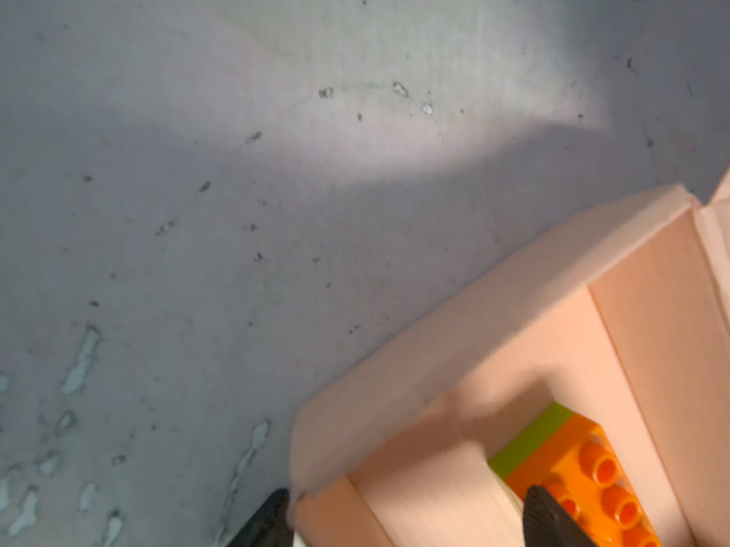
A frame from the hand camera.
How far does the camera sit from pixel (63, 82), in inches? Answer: 4 in
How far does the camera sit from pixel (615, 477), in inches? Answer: 4 in
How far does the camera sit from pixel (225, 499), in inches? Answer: 4 in
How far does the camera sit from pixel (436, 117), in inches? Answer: 4 in
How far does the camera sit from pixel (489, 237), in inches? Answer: 4 in
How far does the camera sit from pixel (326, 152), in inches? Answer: 4 in
